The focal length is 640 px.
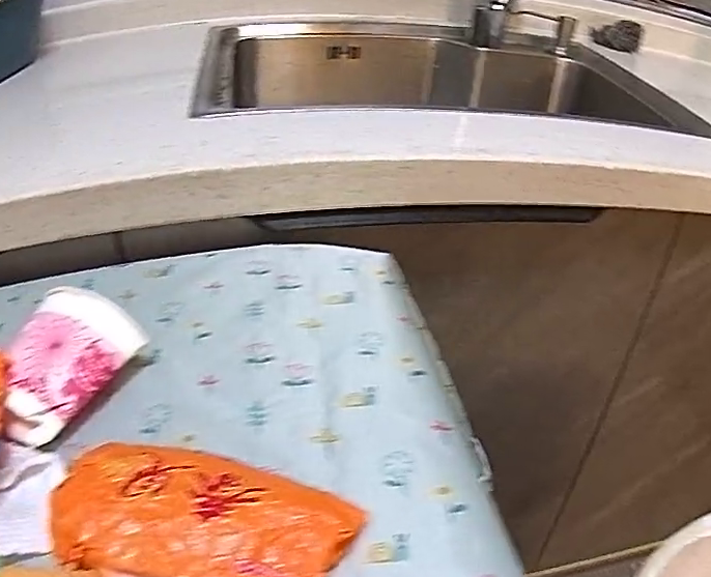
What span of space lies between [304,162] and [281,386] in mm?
178

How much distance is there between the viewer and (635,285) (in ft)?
1.977

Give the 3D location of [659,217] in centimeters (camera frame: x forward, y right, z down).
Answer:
(55.8, 28.2, -7.8)

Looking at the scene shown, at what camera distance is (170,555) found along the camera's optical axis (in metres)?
0.231

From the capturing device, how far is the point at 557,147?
518mm

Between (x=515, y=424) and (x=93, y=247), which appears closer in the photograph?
(x=93, y=247)

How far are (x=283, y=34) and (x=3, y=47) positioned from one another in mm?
385

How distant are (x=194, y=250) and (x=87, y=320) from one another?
0.147 meters

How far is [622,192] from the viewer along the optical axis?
0.517 metres

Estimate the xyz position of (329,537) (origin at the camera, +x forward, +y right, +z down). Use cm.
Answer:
(25.0, -1.3, 10.1)

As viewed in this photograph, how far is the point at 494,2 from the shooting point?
33.72 inches

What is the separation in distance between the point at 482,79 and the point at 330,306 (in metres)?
0.616

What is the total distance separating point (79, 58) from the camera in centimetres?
75.6

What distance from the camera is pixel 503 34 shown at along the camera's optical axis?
89.4 cm

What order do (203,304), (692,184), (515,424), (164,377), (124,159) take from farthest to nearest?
(515,424)
(692,184)
(124,159)
(203,304)
(164,377)

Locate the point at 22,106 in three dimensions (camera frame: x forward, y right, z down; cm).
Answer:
(60.8, -36.3, -21.3)

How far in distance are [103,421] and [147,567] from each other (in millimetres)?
127

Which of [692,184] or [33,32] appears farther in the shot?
[33,32]

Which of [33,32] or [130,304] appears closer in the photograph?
[130,304]

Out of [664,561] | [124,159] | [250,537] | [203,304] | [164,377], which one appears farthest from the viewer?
[124,159]

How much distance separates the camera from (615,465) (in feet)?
2.608

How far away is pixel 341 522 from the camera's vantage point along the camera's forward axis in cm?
26.0

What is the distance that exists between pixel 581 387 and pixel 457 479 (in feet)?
1.418
